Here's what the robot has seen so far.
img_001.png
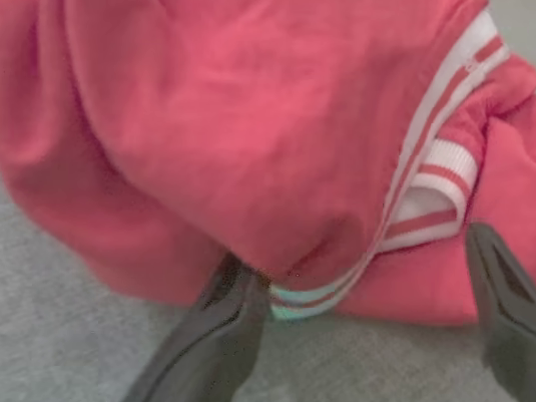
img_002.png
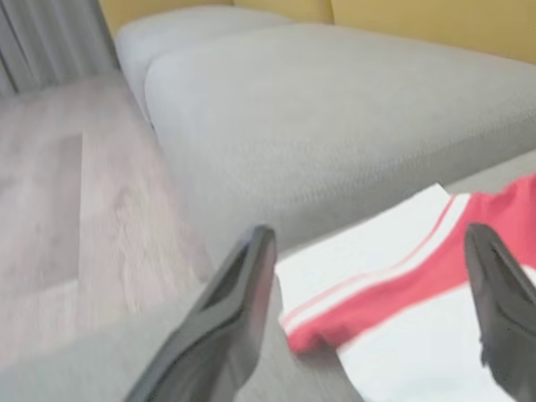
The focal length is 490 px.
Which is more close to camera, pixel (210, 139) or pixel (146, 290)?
pixel (210, 139)

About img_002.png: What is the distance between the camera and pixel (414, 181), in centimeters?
53.0 cm

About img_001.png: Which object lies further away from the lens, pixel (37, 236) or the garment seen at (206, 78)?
pixel (37, 236)

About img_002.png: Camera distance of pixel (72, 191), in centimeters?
161.6 cm

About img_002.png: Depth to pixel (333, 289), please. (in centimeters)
27.5 cm

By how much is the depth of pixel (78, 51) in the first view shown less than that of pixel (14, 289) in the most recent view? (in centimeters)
107.8 cm

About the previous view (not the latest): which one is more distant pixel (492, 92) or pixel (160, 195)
pixel (492, 92)

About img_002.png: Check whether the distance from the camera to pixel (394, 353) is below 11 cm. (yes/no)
no

